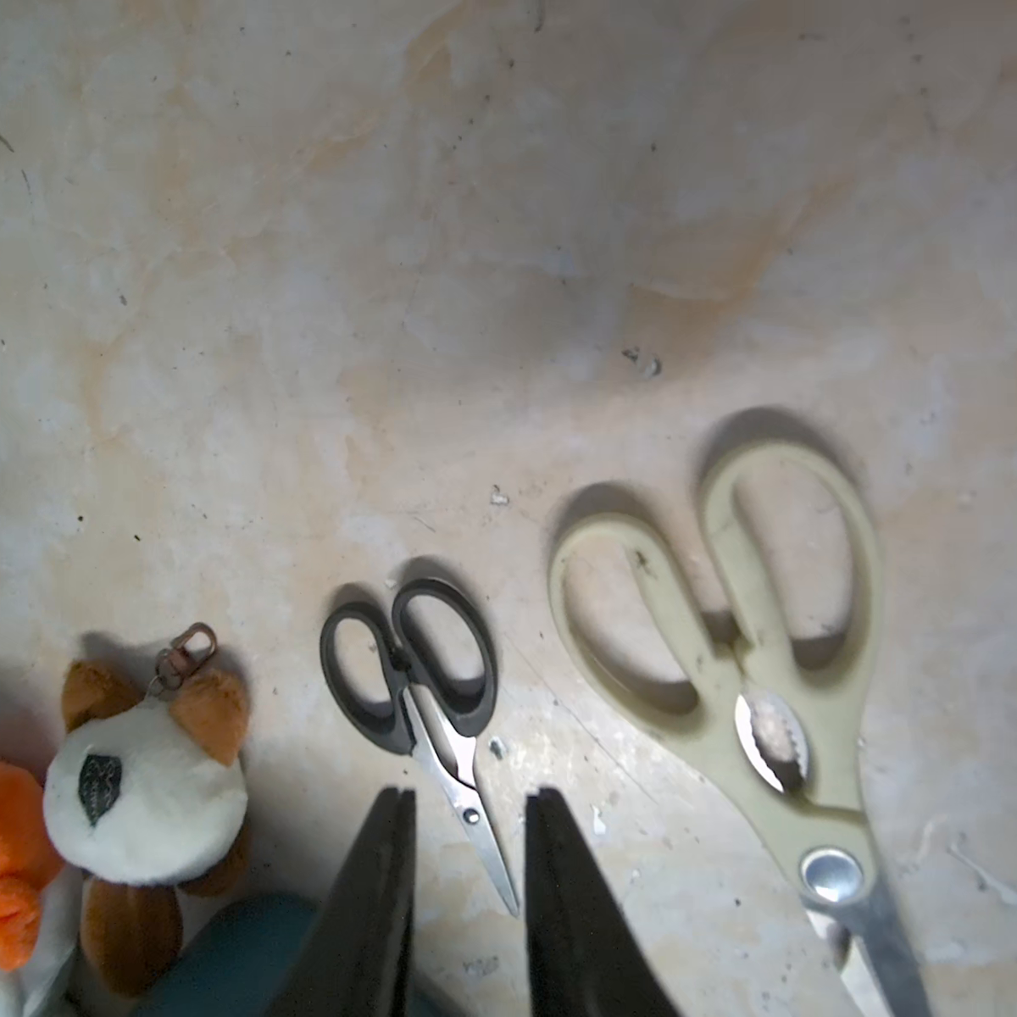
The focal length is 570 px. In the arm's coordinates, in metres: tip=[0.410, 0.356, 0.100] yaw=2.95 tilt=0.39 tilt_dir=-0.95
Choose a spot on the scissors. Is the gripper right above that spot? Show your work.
Scissors: at (799, 807)
Spot straight below the gripper: (530, 621)
Error right in the picture ≈ 0.077 m
Error up in the picture ≈ -0.041 m
Picture right, in the arm's axes = (cos(yaw), sin(yaw)) = (cos(2.95), sin(2.95)) = (-0.982, 0.190)
Picture up, in the arm's axes = (-sin(yaw), cos(yaw)) = (-0.190, -0.982)
Move = error right × picture right + error up × picture up = 0.077 × (-0.982, 0.190) + (-0.041) × (-0.190, -0.982) = (-0.068, 0.055) m
New position = tip + move = (0.410, 0.356) + (-0.068, 0.055) = (0.342, 0.411) m
Length of the move = √((-0.068)² + 0.055²) = 0.087 m
Lined up (within 0.02 m)? 0.087 ≥ 0.02, so no
